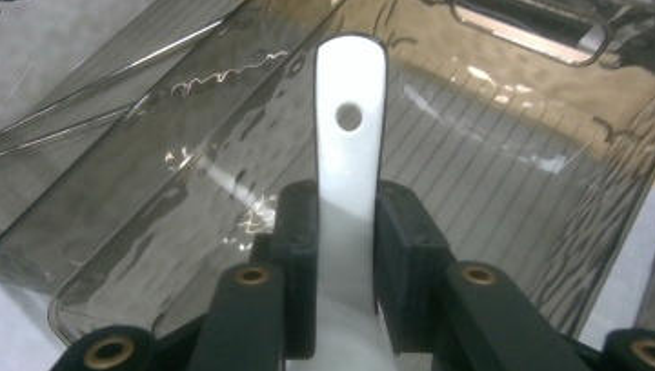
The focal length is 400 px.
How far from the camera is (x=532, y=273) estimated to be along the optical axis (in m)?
0.209

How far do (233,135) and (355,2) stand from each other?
0.338 ft

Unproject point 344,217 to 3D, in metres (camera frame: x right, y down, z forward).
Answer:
(0.003, 0.007, 0.083)

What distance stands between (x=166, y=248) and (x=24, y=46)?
199mm

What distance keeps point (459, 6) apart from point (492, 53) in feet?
0.117

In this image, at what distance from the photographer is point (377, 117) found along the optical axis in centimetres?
8.2

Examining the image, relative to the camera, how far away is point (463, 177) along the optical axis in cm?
23.6

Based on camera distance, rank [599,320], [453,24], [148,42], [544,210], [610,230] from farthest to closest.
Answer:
[148,42] → [453,24] → [544,210] → [599,320] → [610,230]

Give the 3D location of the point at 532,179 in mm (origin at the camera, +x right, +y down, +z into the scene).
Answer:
(117, -4, 232)

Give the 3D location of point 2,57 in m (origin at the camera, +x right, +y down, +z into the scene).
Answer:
(-0.218, -0.086, 0.253)

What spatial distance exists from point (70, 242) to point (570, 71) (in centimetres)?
28.2

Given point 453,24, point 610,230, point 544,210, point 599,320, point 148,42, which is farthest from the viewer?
point 148,42

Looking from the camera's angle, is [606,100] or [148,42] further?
[148,42]

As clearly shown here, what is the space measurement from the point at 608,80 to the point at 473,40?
0.249ft

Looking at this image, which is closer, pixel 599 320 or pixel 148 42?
pixel 599 320

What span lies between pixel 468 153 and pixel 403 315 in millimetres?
189

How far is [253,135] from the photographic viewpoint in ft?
0.647

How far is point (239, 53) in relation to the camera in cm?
21.9

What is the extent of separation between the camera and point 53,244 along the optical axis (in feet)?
0.583

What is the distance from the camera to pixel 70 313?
144mm

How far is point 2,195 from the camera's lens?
0.252 metres

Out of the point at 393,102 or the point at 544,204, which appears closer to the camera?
the point at 544,204

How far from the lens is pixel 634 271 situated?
20.7 centimetres
